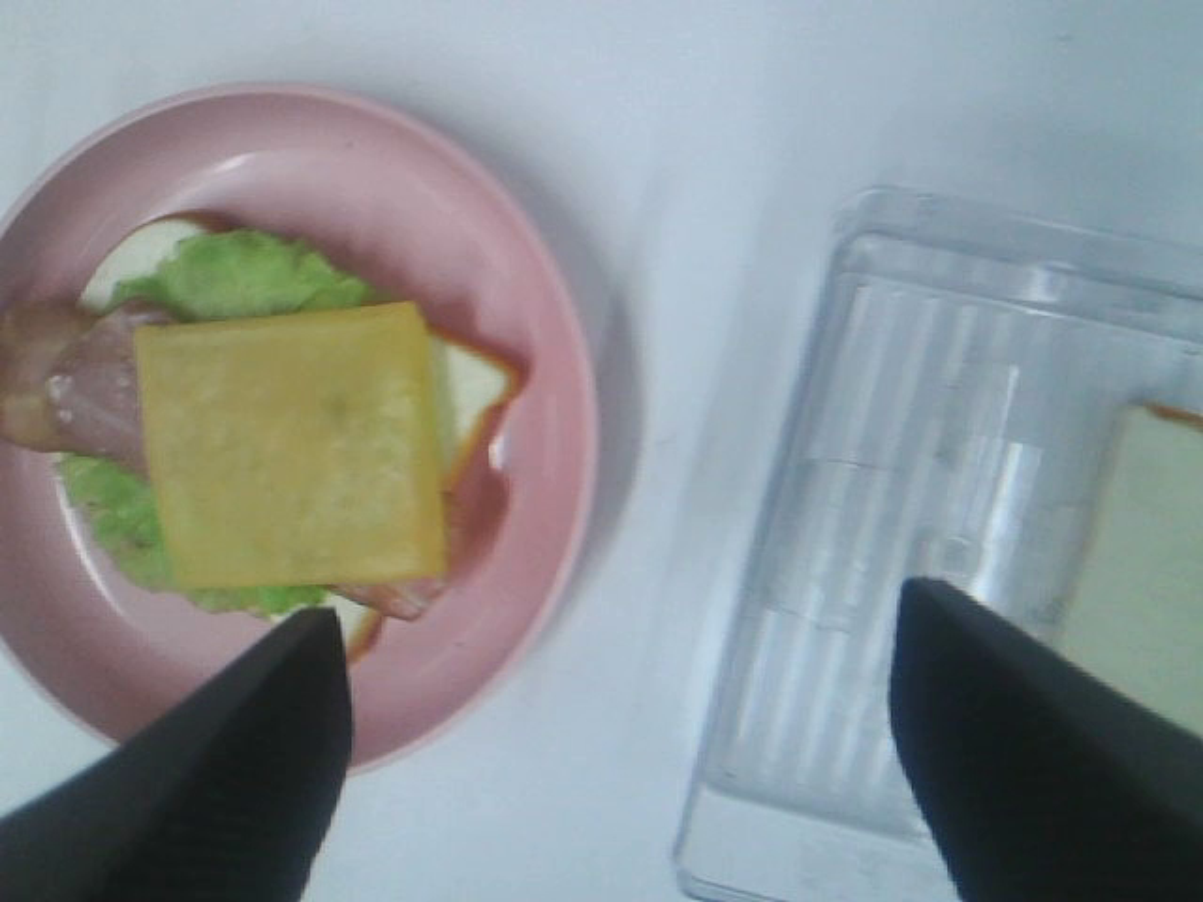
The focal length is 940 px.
**Looking at the picture, what's the actual width of the cheese located at column 290, row 436? Use meters.**
Approximately 0.086 metres.

**The pink plate located at column 320, row 164 from the cheese located at column 290, row 436, distance? Use meters.**
Approximately 0.084 metres.

